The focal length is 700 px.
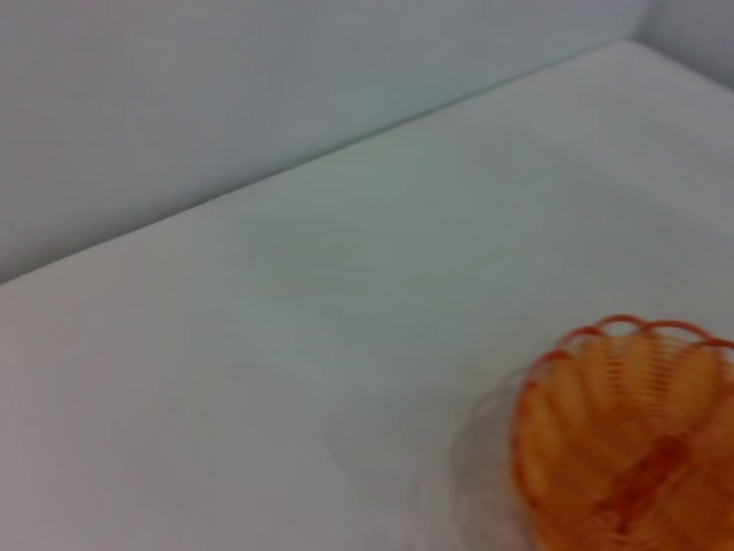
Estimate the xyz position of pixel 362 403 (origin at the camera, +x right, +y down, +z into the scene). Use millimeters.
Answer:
(2, 63, 350)

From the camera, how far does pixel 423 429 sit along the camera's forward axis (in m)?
0.348

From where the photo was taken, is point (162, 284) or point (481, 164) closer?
point (162, 284)

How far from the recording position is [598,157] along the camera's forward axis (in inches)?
23.52

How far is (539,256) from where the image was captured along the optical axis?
476 millimetres

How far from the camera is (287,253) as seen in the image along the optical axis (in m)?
0.416

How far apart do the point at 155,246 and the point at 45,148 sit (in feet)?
0.258

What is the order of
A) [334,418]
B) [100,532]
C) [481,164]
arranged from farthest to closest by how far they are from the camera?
[481,164] > [334,418] > [100,532]

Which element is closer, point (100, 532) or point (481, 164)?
point (100, 532)

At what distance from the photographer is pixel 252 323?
0.370m

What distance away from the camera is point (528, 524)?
32.3 cm

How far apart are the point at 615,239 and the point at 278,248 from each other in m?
0.255

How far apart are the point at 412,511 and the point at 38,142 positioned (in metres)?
0.245

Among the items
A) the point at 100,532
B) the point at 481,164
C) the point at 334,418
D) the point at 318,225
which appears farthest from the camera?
the point at 481,164

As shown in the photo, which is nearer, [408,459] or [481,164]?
[408,459]

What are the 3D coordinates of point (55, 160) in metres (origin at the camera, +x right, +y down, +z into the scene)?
(-0.150, -0.059, 0.349)

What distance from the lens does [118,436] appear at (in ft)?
1.002

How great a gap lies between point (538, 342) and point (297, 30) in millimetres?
230

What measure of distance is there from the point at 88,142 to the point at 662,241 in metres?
0.403

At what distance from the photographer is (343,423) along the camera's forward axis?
339 millimetres

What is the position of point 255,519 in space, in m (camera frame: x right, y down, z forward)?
(-0.043, 0.100, 0.293)

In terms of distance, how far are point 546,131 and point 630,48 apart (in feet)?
0.912

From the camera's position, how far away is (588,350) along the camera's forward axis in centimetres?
35.5
